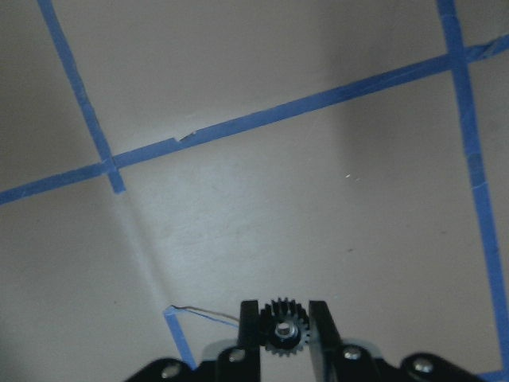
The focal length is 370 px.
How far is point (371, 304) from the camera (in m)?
0.281
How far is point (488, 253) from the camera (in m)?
0.260
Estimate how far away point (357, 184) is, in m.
0.257
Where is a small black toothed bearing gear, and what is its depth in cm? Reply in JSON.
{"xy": [283, 317], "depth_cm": 14.6}
